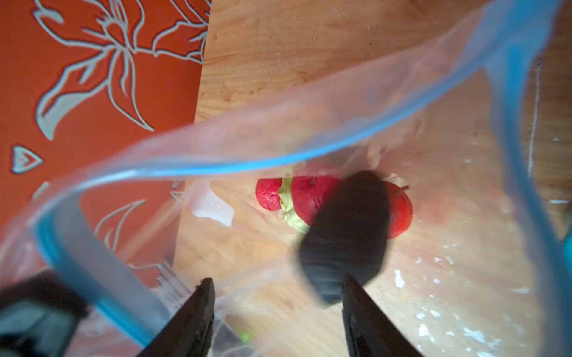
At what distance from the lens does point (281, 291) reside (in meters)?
0.344

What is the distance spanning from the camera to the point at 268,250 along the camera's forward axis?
36.3 cm

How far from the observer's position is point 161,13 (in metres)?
0.446

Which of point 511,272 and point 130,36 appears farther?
point 130,36

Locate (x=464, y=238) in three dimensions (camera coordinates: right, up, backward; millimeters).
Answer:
(201, -67, -217)

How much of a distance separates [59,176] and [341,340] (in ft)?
1.806

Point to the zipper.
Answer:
(217, 167)

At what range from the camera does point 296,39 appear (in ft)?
1.124

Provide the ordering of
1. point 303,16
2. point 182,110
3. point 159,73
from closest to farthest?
point 303,16
point 159,73
point 182,110

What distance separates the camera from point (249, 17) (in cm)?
40.6

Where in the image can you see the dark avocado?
(343, 235)

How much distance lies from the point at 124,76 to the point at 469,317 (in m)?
0.653

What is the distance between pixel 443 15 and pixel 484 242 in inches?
9.48

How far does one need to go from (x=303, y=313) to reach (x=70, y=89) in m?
0.545

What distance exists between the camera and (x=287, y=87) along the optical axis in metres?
0.350

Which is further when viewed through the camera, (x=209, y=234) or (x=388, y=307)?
(x=209, y=234)

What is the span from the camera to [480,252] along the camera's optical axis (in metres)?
0.209

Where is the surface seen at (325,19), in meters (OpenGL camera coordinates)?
(0.073, 0.224, -0.314)

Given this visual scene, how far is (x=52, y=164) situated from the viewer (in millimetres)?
363
